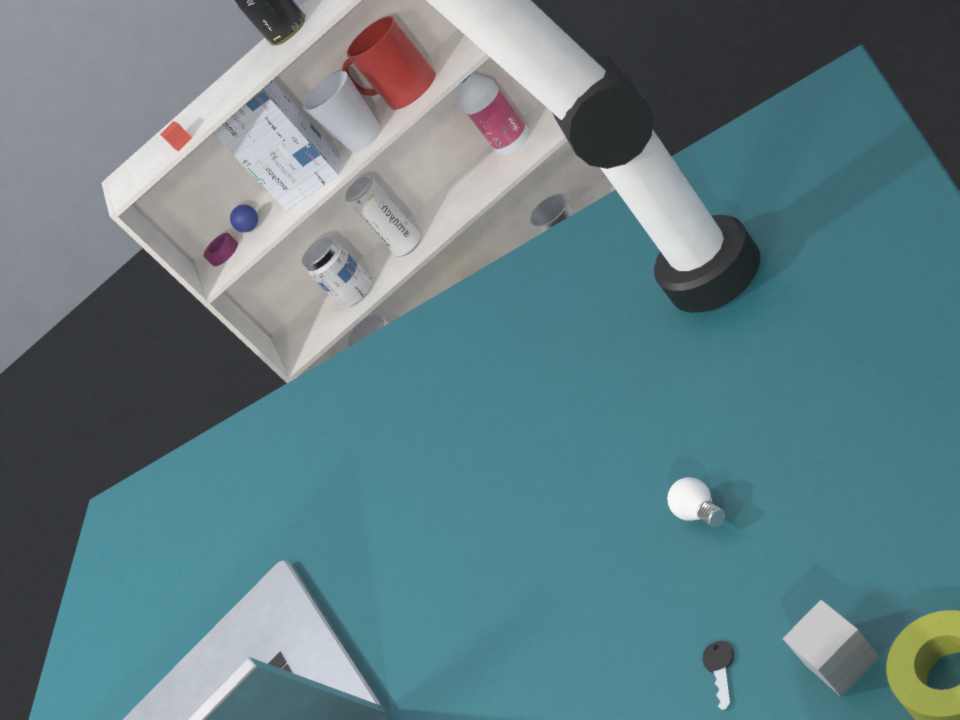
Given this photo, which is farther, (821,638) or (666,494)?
(666,494)

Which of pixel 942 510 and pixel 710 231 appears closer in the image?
pixel 942 510

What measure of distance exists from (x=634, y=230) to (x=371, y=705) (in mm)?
489

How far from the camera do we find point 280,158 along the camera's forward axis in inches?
70.65

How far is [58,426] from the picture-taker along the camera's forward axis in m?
3.324

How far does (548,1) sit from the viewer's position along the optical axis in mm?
3237

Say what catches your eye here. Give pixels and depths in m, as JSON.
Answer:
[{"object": "bulb", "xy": [694, 502], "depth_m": 0.821}, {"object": "key", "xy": [719, 668], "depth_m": 0.749}]

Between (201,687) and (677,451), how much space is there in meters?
0.452

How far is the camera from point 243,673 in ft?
2.279

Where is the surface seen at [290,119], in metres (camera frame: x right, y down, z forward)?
(-0.273, -0.346, 1.765)

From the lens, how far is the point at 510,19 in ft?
2.707

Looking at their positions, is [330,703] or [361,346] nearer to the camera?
[330,703]

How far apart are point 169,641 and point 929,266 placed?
0.731 meters

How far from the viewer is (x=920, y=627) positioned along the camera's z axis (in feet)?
2.196

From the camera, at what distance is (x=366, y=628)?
97.2cm

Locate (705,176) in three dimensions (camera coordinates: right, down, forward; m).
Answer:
(0.203, -0.165, 1.101)

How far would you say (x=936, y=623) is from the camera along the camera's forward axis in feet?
2.183

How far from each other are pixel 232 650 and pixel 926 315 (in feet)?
2.026
